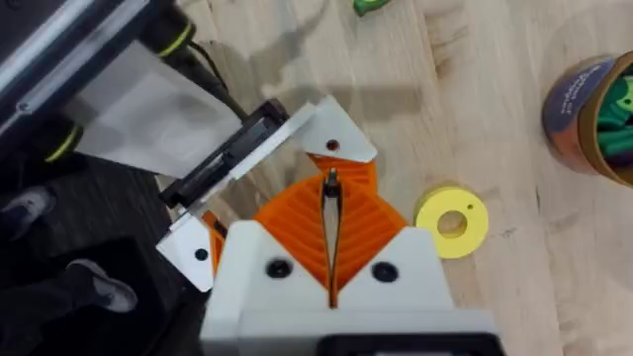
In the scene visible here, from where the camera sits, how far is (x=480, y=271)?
0.47 meters

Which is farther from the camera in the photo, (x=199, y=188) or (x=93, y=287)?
(x=93, y=287)

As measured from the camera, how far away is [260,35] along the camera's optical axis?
407 mm

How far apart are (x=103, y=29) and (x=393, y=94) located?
1.133 ft

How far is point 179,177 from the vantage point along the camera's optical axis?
23.2cm

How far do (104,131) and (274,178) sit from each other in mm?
284

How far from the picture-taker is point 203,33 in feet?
1.33

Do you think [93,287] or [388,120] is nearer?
[388,120]

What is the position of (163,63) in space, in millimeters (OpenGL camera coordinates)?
(-69, 48, -160)

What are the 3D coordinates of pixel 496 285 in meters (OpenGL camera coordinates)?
(0.229, -0.148, -0.473)

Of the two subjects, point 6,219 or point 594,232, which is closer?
point 594,232

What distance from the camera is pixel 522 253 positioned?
46.4 centimetres

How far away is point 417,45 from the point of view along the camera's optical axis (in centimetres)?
41.1

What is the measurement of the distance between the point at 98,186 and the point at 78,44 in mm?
1427

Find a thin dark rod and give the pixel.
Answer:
[331, 193]

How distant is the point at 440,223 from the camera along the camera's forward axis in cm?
45.2

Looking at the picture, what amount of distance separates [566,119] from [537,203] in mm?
122

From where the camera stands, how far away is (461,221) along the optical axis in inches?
17.76
